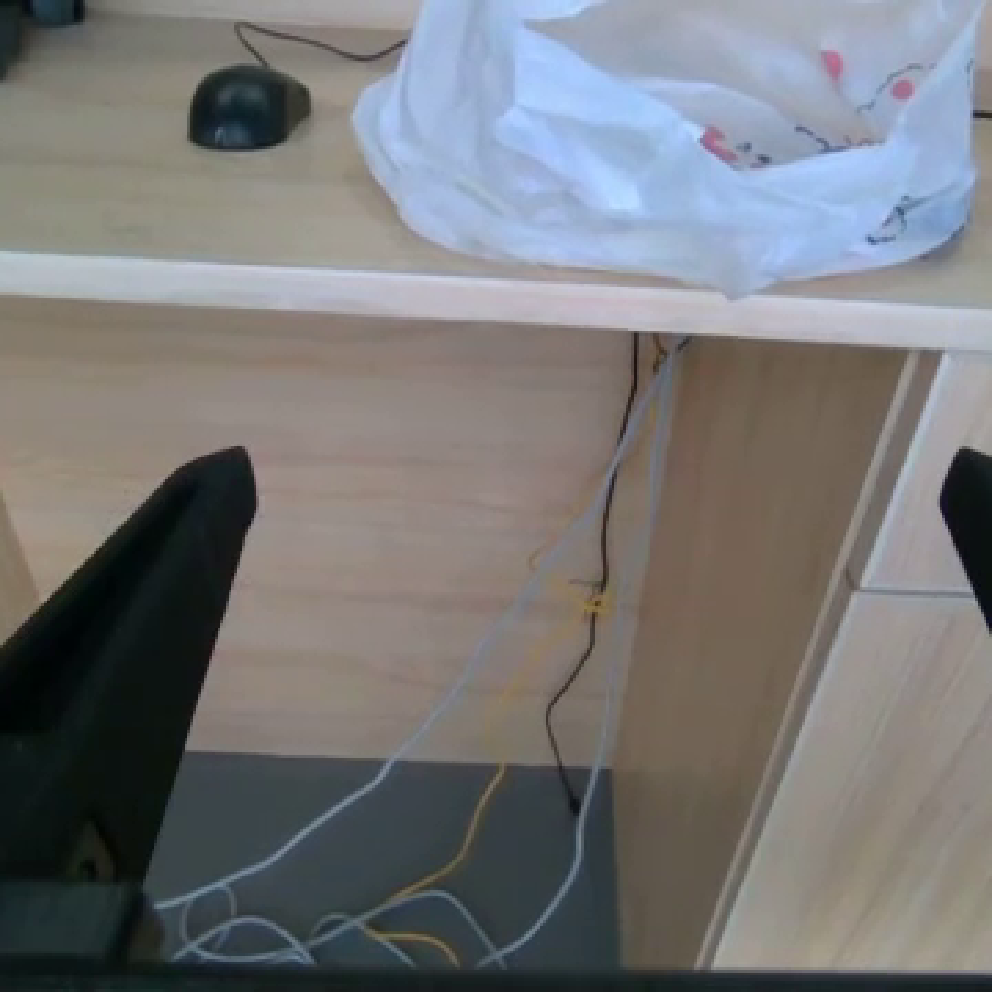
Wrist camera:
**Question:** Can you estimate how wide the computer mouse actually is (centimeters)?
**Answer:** It measures about 6.6 cm.

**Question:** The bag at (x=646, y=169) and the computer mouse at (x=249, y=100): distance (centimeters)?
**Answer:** Around 29.3 cm, point to point.

